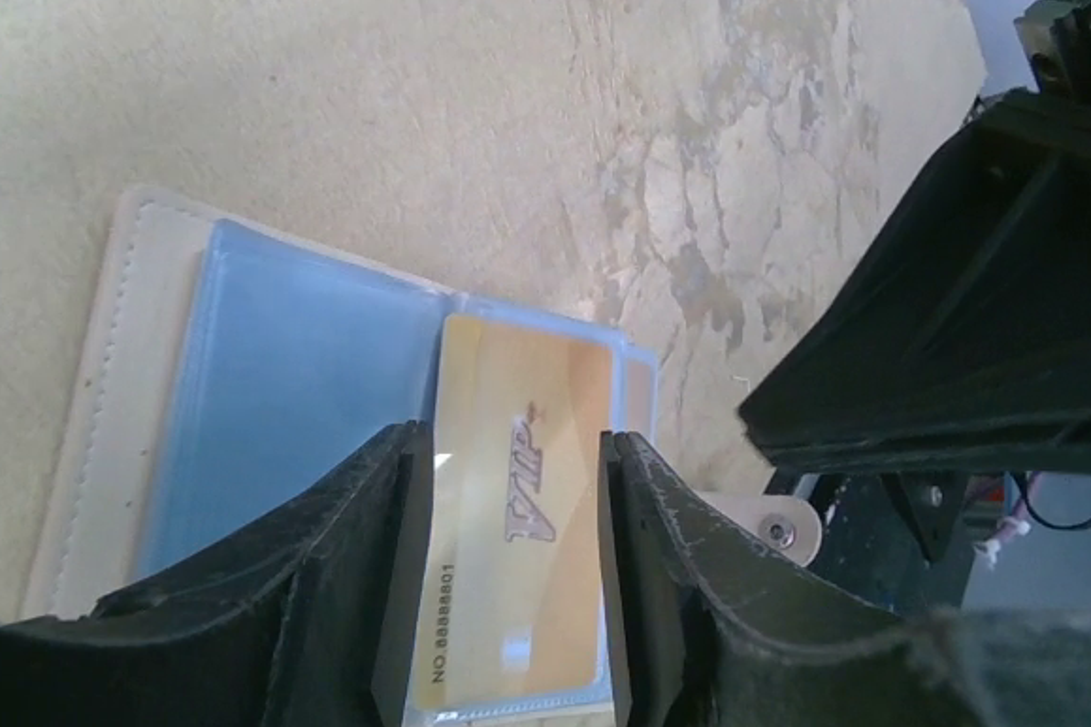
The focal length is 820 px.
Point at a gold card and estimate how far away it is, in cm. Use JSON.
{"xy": [507, 620], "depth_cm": 18.8}
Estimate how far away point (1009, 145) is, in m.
0.159
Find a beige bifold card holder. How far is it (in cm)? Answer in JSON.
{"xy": [253, 324], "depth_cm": 16.6}
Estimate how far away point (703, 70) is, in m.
0.305
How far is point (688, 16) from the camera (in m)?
0.302
